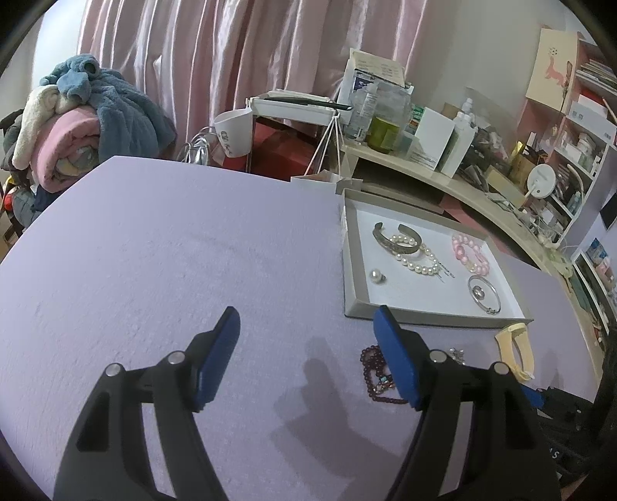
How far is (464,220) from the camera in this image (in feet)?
2.103

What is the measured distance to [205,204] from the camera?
0.902 ft

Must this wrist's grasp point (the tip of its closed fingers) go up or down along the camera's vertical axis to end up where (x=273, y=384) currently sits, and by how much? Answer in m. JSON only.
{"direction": "down", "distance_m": 0.060}

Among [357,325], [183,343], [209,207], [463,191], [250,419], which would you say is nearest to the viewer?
[250,419]

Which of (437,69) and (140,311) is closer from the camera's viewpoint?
(140,311)

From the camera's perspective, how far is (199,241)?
231 millimetres

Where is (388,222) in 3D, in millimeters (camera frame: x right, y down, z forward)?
(118, -43, 332)

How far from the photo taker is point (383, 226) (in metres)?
0.322

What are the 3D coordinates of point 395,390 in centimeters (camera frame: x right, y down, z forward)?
(7.1, 11.2, 15.9)

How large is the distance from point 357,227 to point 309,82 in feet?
2.422

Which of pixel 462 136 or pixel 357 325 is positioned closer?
pixel 357 325

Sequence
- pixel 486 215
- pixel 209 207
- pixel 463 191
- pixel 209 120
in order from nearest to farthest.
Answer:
pixel 209 207, pixel 486 215, pixel 463 191, pixel 209 120

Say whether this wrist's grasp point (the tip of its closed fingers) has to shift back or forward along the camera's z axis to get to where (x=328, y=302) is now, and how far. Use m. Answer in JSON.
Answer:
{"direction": "forward", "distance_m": 0.082}

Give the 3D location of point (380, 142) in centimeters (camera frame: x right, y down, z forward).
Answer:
(20.8, -31.0, 60.0)

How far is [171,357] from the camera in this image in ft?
0.227

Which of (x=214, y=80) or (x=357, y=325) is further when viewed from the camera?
(x=214, y=80)

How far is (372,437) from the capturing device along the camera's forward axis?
12.9cm

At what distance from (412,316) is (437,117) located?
0.668m

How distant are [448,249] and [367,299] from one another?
193mm

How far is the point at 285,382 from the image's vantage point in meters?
0.152

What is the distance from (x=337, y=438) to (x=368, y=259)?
191 millimetres

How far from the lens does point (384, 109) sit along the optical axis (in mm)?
576

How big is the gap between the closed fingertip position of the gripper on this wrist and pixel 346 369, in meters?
0.075

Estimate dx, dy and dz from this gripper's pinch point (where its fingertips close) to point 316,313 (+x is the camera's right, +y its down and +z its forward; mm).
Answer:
(8, 18, 71)

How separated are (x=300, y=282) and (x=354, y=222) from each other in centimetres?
12.9

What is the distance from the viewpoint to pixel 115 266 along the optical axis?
7.08 inches

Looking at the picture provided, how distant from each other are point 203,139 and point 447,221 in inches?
27.31
